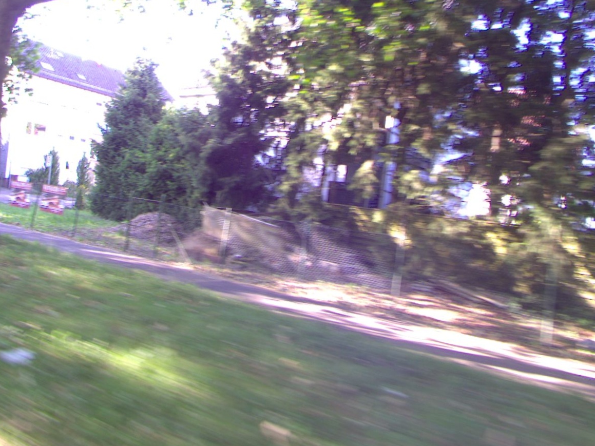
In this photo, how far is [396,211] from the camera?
14922mm

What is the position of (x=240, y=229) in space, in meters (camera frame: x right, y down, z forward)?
(-1.66, 0.17, 14.53)

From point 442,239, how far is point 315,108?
6.10 m

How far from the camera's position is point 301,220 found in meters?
15.5

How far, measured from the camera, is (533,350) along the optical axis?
29.4 feet

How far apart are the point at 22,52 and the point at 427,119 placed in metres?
12.1

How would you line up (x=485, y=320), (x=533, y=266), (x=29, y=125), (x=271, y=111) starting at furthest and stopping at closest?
1. (x=29, y=125)
2. (x=271, y=111)
3. (x=533, y=266)
4. (x=485, y=320)

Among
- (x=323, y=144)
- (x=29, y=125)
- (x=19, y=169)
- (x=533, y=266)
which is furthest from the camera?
(x=29, y=125)

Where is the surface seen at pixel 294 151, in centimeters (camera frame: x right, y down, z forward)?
(-12, -221, 1615)

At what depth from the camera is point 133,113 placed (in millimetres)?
24837

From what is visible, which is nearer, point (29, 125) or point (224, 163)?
point (224, 163)

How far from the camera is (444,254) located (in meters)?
13.5

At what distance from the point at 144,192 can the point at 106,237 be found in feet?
20.7

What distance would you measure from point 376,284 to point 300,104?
6.62 metres

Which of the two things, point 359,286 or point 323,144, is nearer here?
point 359,286

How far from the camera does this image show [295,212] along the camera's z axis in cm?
1538

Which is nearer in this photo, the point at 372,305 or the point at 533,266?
the point at 372,305

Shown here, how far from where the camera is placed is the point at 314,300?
10.6 meters

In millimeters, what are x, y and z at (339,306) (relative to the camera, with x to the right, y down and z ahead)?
(836, 1616, 10388)

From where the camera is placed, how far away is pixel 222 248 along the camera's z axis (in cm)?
1435

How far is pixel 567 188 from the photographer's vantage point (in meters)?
10.8

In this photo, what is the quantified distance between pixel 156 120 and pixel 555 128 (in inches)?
726

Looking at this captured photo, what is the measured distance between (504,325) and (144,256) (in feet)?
29.0
